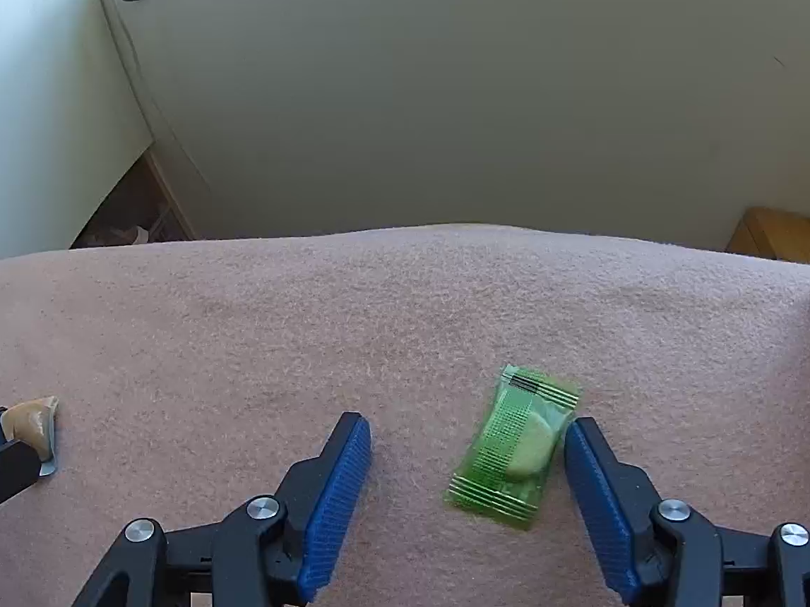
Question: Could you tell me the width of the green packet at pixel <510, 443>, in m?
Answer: 0.022 metres

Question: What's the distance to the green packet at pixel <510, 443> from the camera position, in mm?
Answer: 118 millimetres

